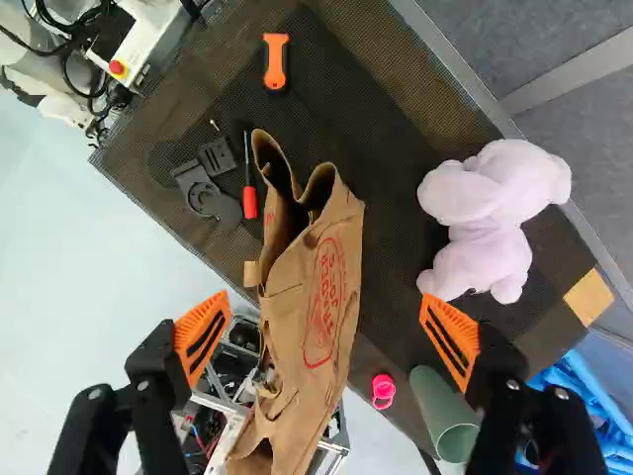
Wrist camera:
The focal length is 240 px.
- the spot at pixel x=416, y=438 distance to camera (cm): 61.9
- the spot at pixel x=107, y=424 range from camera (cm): 9.7
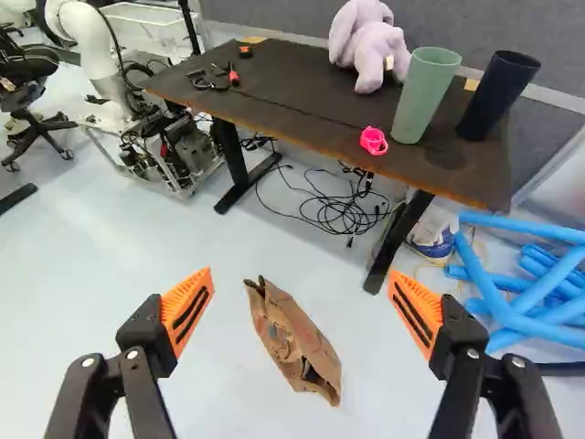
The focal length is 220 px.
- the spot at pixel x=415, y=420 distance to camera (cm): 71.7
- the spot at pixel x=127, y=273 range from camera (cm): 102.9
